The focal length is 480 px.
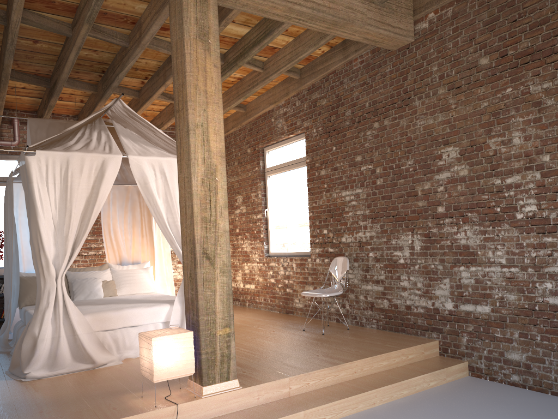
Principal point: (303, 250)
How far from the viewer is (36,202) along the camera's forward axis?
14.5 ft

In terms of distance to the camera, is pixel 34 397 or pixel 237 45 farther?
pixel 237 45

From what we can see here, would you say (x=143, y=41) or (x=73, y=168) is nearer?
(x=73, y=168)

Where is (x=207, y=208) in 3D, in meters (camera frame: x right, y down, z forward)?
(-0.72, -0.32, 3.63)

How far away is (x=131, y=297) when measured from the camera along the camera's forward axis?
6.38 metres

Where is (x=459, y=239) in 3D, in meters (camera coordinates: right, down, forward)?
(1.56, -0.11, 4.79)

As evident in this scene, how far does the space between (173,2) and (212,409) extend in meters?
3.10

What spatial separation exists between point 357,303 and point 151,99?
13.1 ft

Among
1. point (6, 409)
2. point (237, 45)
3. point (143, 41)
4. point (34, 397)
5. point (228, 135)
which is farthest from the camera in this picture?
point (228, 135)

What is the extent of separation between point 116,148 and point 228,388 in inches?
112

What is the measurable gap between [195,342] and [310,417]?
3.45ft

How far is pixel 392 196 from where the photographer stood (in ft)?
18.1

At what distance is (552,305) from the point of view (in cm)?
406

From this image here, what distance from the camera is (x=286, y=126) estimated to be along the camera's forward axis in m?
7.20

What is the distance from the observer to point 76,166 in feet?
15.3

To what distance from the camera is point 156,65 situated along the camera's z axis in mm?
6253

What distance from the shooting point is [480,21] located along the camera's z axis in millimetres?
4468

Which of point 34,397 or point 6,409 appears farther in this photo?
point 34,397

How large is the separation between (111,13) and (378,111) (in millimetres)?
3034

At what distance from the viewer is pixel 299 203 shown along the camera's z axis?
7.18 meters

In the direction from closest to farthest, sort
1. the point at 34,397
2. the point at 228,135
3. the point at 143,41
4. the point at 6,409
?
the point at 6,409
the point at 34,397
the point at 143,41
the point at 228,135

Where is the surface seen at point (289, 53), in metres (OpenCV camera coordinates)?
(-0.17, -2.43, 5.91)

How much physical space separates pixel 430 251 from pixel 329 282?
181 centimetres
